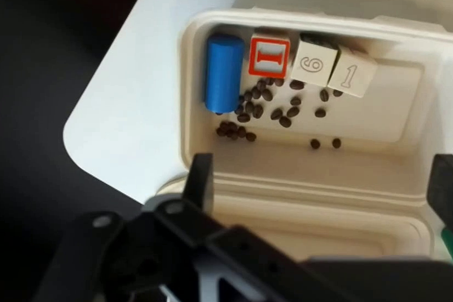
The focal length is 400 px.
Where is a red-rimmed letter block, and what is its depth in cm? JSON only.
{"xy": [269, 56], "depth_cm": 30.9}
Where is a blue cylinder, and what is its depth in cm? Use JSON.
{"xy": [223, 73], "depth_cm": 32.3}
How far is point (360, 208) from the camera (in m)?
0.36
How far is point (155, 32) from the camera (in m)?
0.35
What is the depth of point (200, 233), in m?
0.10
